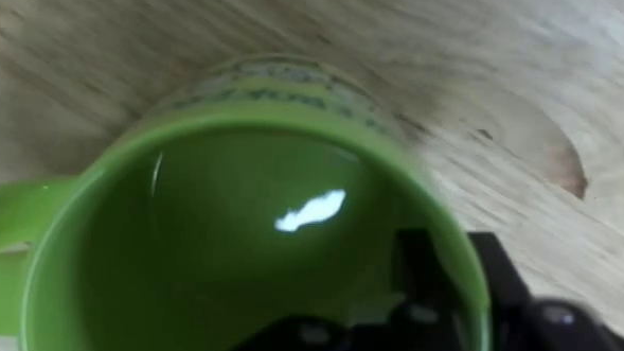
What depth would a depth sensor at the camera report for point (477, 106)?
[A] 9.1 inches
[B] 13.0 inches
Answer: A
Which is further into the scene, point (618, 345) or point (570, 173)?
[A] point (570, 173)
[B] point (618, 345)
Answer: A
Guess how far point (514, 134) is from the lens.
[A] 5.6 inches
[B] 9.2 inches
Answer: B
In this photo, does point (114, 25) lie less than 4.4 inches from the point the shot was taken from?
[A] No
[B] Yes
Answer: A
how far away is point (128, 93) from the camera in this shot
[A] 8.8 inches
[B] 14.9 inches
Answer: A
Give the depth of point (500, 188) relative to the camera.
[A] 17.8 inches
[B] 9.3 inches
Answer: B
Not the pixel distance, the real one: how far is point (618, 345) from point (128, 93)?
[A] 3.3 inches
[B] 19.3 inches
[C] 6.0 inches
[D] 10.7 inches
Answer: C
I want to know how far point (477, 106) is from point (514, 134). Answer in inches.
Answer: 0.6 inches.
